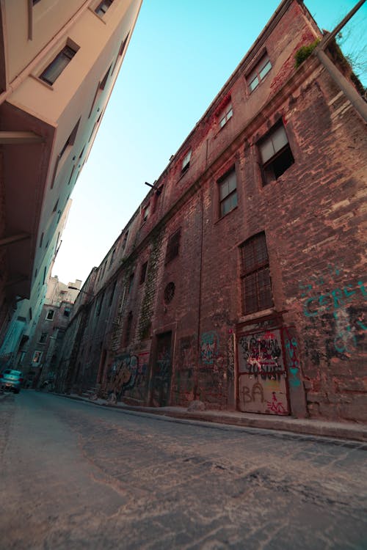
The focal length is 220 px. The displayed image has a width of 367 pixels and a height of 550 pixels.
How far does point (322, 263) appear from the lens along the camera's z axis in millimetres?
4234

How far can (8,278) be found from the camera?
865 cm

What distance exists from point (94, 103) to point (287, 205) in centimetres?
794

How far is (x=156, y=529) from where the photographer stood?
0.82 metres

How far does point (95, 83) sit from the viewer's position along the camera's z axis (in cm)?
680

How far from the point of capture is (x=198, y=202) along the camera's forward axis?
373 inches

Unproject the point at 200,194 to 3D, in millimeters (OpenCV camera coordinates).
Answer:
(730, -3404, 9523)

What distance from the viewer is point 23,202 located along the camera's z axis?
17.0 ft

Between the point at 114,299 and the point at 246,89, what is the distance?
12.8m

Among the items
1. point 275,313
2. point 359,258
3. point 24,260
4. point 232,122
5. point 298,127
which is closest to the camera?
point 359,258

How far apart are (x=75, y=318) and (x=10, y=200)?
73.4 ft

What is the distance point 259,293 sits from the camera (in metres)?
5.42

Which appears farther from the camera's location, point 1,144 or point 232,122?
point 232,122

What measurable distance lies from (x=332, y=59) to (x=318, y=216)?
4932 millimetres

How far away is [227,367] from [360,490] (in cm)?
418

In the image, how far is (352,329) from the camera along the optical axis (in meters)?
3.53

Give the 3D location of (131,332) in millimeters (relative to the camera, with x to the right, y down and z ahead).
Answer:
(-2472, 2752, 10742)

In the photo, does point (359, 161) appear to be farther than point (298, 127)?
No

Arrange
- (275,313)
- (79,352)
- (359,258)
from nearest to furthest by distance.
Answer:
(359,258)
(275,313)
(79,352)

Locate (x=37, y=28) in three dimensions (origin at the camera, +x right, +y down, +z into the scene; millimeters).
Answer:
(-2630, -4445, 4059)

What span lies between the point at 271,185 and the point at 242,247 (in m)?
1.80

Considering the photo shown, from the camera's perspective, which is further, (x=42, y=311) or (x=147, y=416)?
(x=42, y=311)

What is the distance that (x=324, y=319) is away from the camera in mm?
3891
